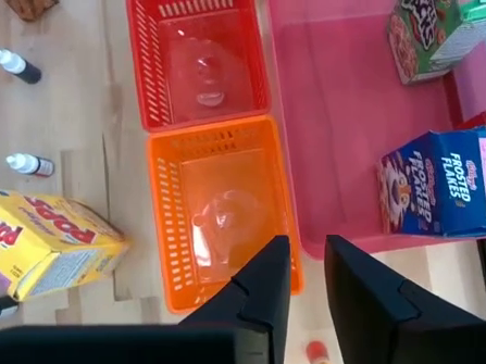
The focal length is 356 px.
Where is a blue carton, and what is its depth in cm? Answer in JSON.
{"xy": [441, 195], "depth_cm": 22.9}
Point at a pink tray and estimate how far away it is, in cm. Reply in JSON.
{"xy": [348, 129], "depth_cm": 36.1}
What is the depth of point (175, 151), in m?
0.328
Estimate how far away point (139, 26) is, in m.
0.323
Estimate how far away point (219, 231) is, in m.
0.347
